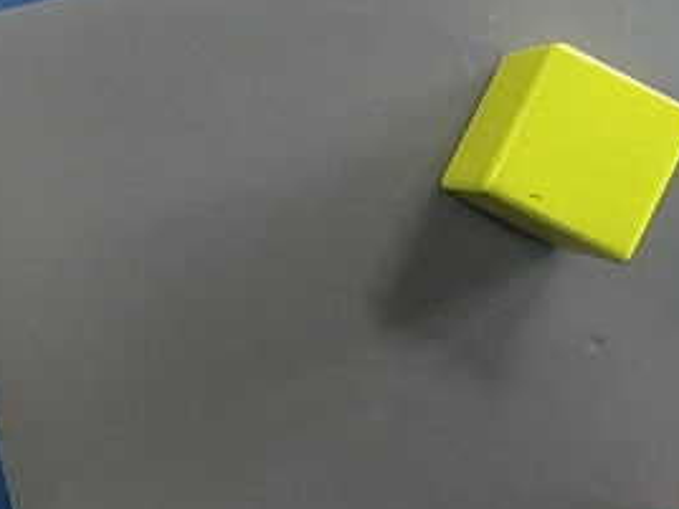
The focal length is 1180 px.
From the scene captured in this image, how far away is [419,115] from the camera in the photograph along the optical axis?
1.291 ft

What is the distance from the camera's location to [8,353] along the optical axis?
0.373m

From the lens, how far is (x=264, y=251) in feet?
1.269

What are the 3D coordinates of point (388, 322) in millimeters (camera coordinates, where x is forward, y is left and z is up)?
(397, -16, -22)

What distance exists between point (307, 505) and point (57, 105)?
0.508 feet

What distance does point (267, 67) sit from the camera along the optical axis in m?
0.382

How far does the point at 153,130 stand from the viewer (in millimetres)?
376

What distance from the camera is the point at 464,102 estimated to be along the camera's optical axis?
1.300 ft

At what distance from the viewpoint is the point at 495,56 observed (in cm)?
39.7

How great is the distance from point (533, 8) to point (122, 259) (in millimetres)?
159

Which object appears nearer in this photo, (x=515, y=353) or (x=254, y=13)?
(x=254, y=13)

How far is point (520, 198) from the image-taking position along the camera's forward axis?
0.351 metres

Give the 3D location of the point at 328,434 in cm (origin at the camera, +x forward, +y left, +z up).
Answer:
(39.6, 0.4, -5.9)

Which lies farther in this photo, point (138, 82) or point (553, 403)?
point (553, 403)

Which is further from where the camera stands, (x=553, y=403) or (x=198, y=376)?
(x=553, y=403)

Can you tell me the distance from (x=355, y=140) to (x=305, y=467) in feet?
0.357

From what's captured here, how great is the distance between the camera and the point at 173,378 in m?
0.384

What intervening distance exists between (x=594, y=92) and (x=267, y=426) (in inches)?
5.81

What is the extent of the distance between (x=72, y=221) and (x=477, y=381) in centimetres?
14.4

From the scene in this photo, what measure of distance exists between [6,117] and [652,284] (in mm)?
222

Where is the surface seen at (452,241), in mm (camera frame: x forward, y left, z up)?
(399, -37, 4)
